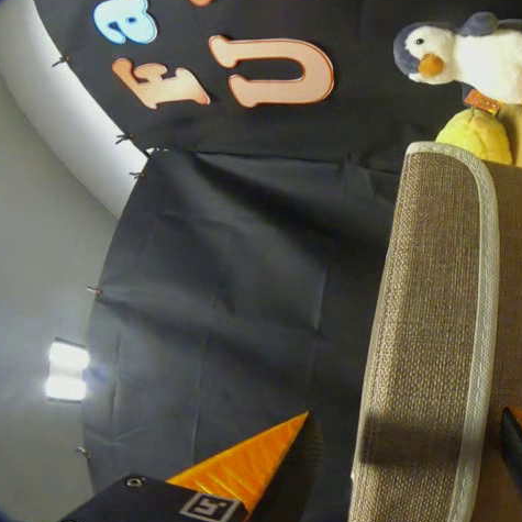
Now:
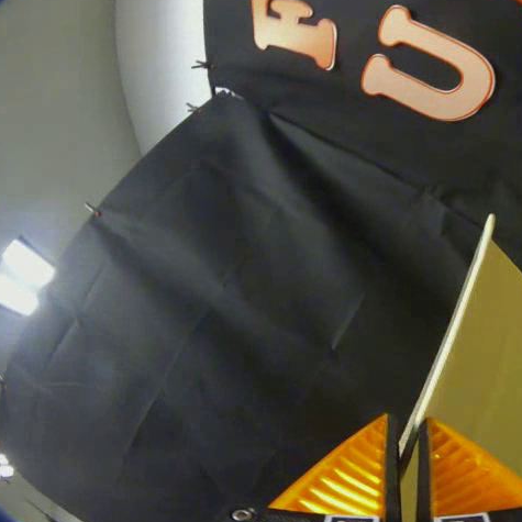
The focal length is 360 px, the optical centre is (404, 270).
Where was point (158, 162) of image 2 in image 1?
[127, 230]
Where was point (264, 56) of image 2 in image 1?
[160, 113]
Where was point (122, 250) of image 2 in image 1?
[129, 312]
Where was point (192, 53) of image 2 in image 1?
[109, 132]
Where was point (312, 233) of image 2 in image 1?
[265, 238]
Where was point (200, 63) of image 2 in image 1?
[120, 136]
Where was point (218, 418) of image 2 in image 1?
[250, 418]
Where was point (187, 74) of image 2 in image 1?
[117, 149]
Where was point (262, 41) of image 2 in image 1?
[149, 103]
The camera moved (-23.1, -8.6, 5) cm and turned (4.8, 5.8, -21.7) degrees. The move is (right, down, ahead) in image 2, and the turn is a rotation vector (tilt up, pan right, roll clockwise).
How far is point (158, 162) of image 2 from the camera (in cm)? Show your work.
Match in image 1: (127, 230)
Lens distortion: too large to triangulate
Depth ~ 100.9 cm
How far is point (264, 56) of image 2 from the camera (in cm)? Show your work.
Match in image 1: (160, 113)
Lens distortion: too large to triangulate
Depth ~ 86.3 cm
